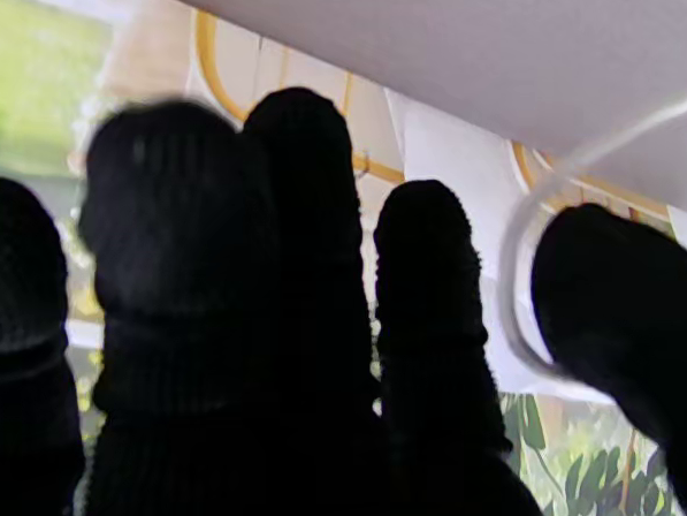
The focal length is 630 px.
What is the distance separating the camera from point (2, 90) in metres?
0.312

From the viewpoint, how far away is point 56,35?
13.08 inches

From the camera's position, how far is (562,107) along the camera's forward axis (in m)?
0.436

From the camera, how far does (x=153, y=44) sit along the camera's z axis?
14.56 inches

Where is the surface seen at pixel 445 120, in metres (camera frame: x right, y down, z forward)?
(0.079, -0.111, 0.511)

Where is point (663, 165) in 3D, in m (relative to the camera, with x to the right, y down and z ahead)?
(0.241, -0.073, 0.516)

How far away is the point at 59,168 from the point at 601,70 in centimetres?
31.3

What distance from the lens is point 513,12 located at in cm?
32.3

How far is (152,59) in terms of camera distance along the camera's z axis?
1.210 ft

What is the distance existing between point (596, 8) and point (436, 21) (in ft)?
0.253

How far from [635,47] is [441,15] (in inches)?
3.98

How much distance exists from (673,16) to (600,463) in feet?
1.677

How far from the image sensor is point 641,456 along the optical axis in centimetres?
75.0

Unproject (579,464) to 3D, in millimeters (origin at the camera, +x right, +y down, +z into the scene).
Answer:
(225, 200, 669)

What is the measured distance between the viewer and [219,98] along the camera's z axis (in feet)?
1.316

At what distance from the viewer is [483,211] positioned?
0.556m
